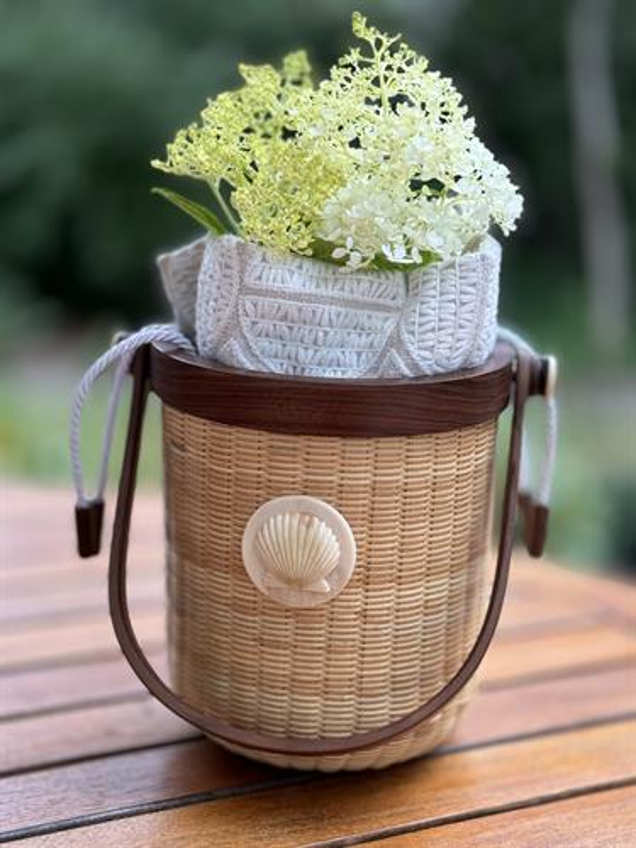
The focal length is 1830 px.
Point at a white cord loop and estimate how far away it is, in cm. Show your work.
Position in the image: (116, 394)
Opposite edges: (77, 504), (151, 324)
Span in pixels = √((151 − 77)² + (504 − 324)²) = 195 px
Actual span ≈ 8.9 cm
Distance from the camera = focal length × actual span ÷ span in pixels = 1830 × 8.9 ÷ 195 = 83.5 cm
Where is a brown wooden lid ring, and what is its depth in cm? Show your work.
Position in the image: (333, 397)
Opposite edges: (153, 390), (506, 404)
Span in pixels = √((506 − 153)² + (404 − 390)²) = 353 px
Actual span ≈ 15.3 cm
Distance from the camera = focal length × actual span ÷ span in pixels = 1830 × 15.3 ÷ 353 = 79.3 cm
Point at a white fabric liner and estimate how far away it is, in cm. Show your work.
Position in the image: (331, 311)
Opposite edges: (168, 297), (494, 321)
Span in pixels = √((494 − 168)² + (321 − 297)²) = 327 px
Actual span ≈ 14.4 cm
Distance from the camera = focal length × actual span ÷ span in pixels = 1830 × 14.4 ÷ 327 = 80.6 cm
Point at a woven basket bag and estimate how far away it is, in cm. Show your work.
Position in the image: (326, 552)
Opposite edges: (268, 762), (373, 382)
Span in pixels = √((373 − 268)² + (762 − 382)²) = 394 px
Actual span ≈ 17.6 cm
Distance from the camera = focal length × actual span ÷ span in pixels = 1830 × 17.6 ÷ 394 = 81.7 cm
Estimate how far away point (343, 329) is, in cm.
80.1
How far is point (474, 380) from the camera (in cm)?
81.0
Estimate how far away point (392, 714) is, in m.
0.834
